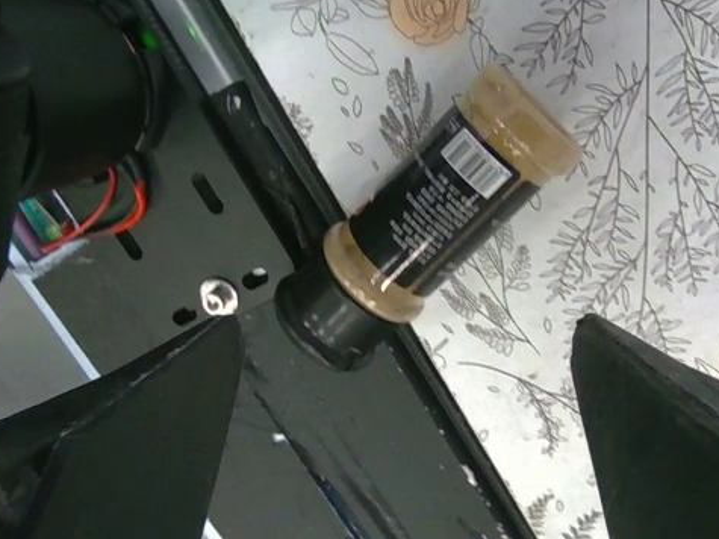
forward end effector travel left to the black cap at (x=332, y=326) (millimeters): 31
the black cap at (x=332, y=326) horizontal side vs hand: left
